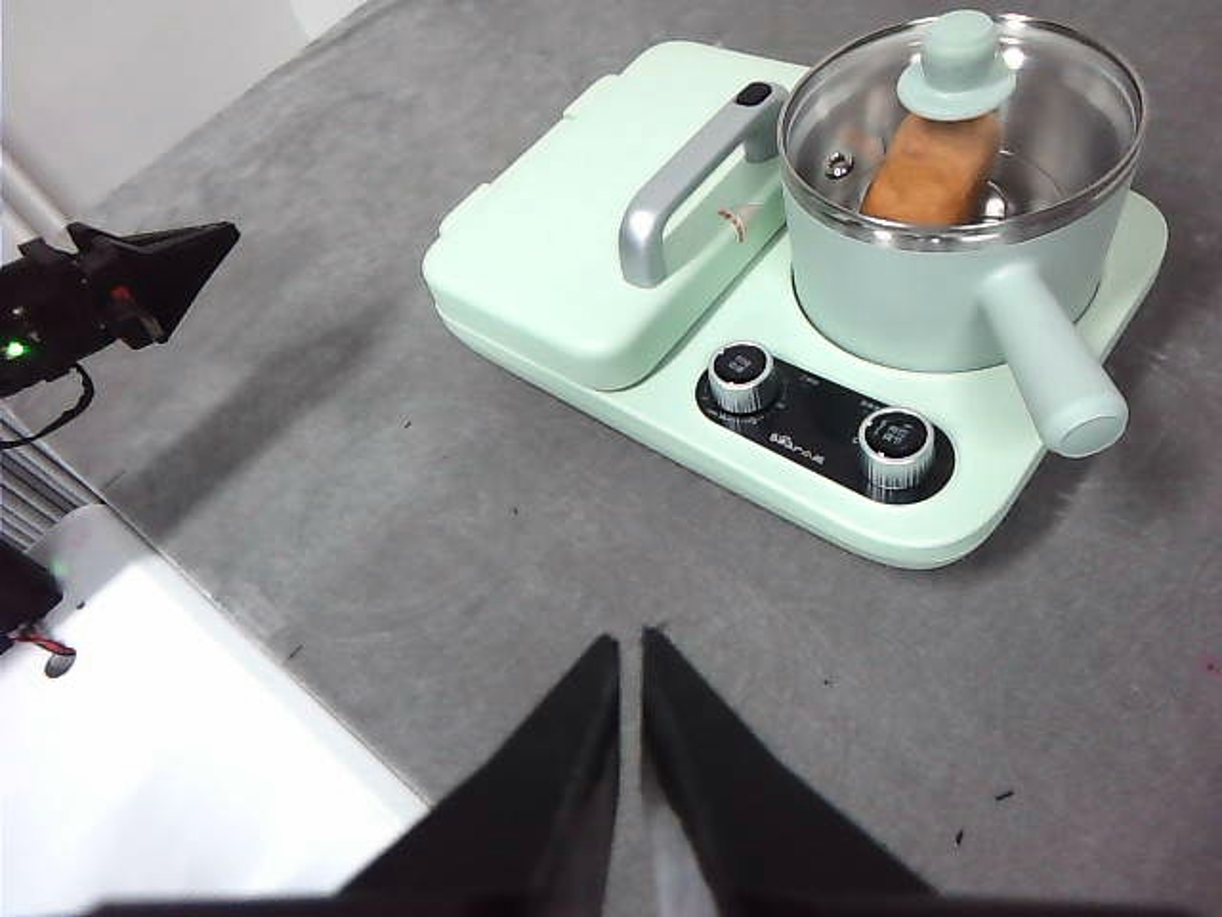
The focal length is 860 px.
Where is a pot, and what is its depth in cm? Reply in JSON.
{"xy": [995, 291], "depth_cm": 36.2}
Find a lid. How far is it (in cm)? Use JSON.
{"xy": [524, 272], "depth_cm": 48.6}
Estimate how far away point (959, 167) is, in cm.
38.9
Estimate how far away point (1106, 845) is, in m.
0.341
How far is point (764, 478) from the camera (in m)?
0.412
